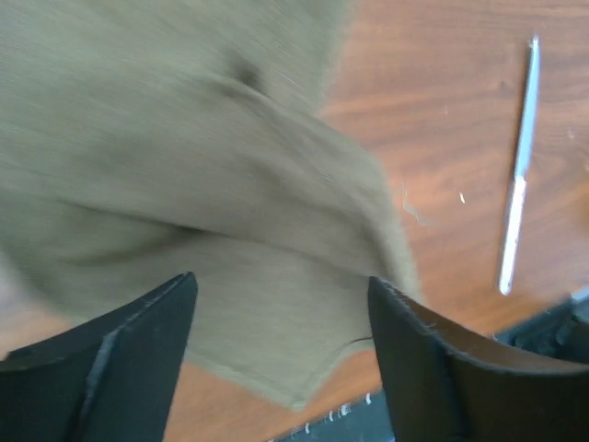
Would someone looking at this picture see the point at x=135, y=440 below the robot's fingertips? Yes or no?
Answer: yes
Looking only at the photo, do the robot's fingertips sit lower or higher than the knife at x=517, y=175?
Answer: lower
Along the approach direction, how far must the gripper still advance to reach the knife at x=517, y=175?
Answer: 17.1 cm
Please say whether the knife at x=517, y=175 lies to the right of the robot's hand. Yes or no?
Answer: yes
